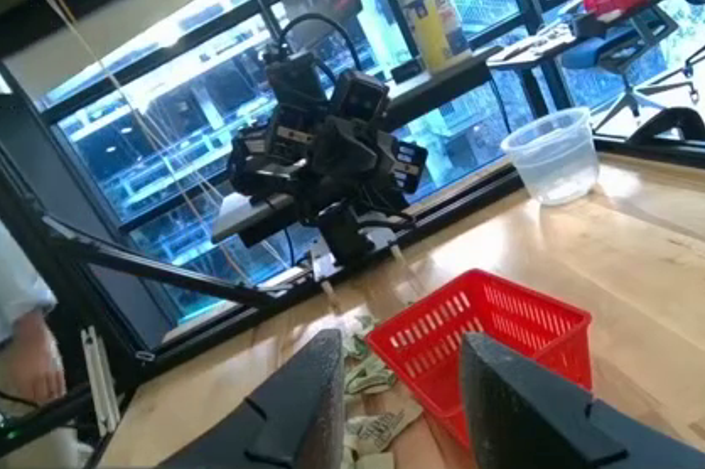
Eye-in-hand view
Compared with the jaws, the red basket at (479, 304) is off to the right.
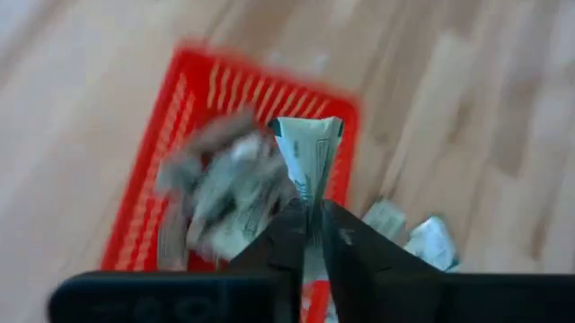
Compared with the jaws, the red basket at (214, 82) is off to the left.
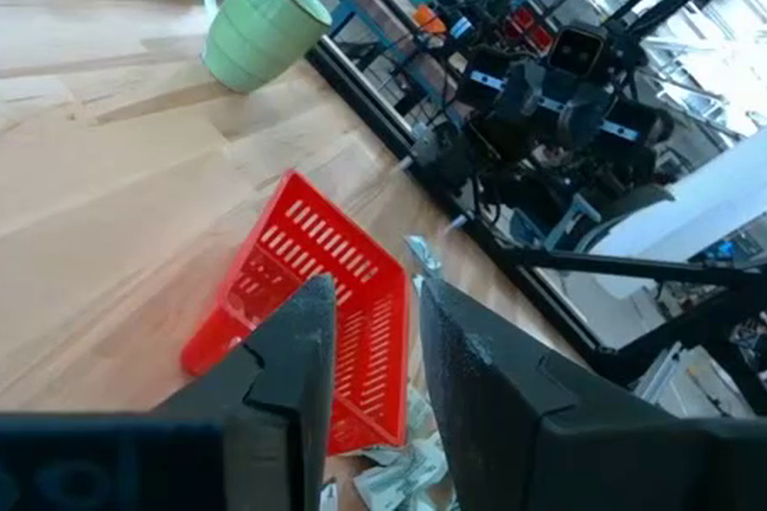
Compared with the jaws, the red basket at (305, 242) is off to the left.
